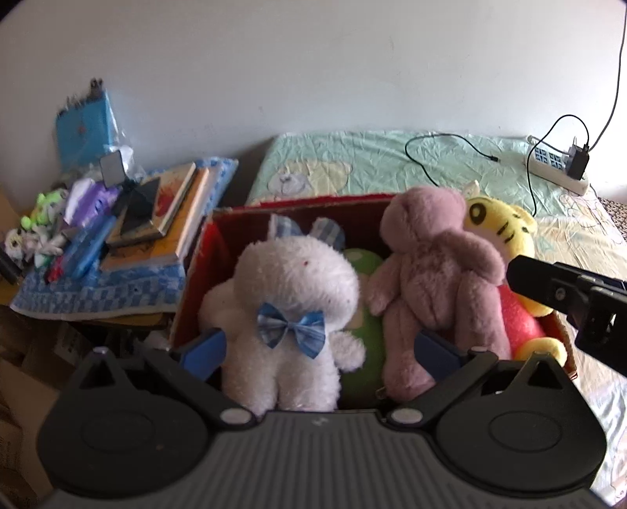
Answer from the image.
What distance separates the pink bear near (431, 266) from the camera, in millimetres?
180
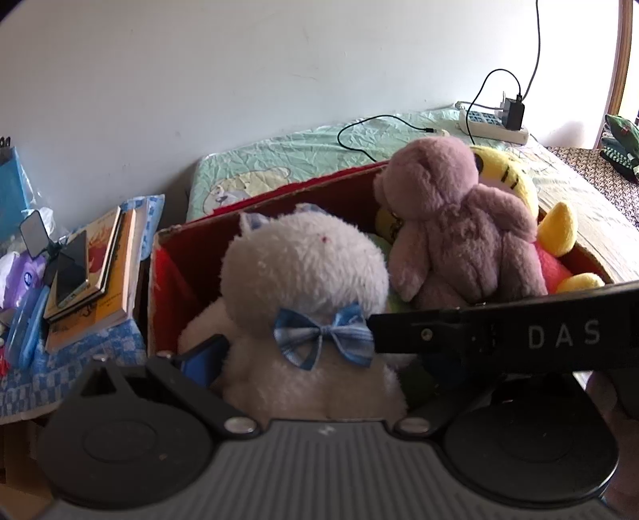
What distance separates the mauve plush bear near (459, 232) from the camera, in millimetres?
150
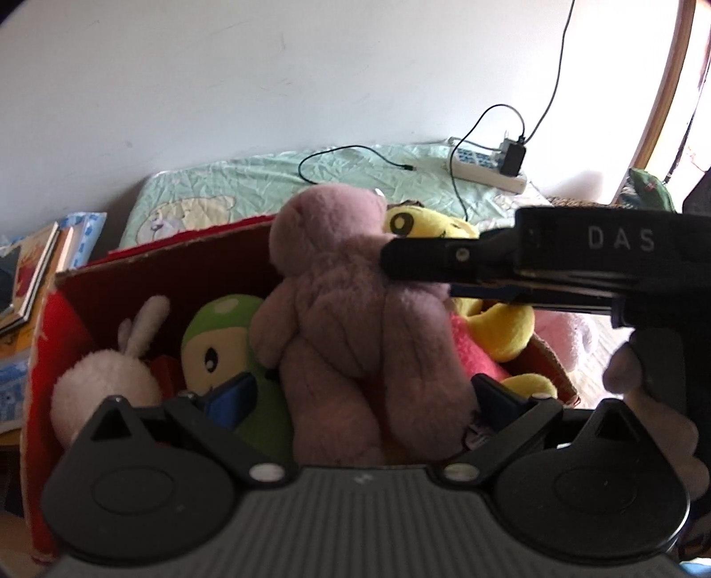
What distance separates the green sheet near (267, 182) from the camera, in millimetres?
497
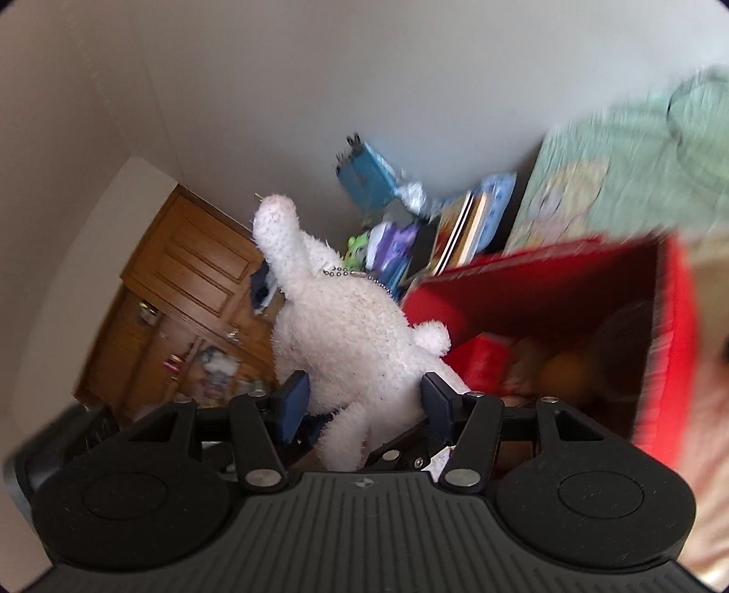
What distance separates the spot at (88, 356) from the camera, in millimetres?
2020
